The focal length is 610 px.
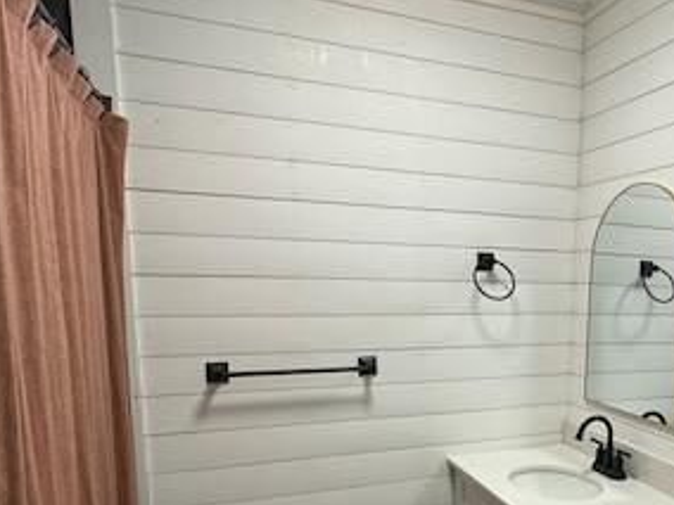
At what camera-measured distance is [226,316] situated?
79.8 inches

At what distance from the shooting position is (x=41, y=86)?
1303 millimetres

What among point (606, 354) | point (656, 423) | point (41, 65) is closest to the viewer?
point (41, 65)

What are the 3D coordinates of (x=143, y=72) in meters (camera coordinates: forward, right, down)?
(2.04, -0.49, -0.47)

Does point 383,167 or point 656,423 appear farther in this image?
point 383,167

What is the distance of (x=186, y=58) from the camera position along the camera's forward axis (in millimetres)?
2060

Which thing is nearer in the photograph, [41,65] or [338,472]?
[41,65]

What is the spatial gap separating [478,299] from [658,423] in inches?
30.4

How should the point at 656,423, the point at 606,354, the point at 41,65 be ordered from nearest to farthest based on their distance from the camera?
the point at 41,65 → the point at 656,423 → the point at 606,354

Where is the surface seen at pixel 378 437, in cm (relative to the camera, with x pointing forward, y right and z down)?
(207, 14, 64)

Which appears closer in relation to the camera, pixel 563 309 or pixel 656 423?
pixel 656 423

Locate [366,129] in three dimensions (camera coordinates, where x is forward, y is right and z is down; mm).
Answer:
(2124, 123, -381)

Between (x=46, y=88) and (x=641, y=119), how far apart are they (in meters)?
1.56

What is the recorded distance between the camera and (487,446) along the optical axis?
83.6 inches

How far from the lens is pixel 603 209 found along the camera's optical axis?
205 centimetres

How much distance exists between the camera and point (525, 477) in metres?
1.91

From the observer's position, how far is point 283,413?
203 cm

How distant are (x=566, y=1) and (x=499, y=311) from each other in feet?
3.62

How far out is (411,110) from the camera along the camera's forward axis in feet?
7.05

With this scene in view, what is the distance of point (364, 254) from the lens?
2.09 meters

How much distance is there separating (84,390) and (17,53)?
616mm

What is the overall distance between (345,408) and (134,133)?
3.30 feet
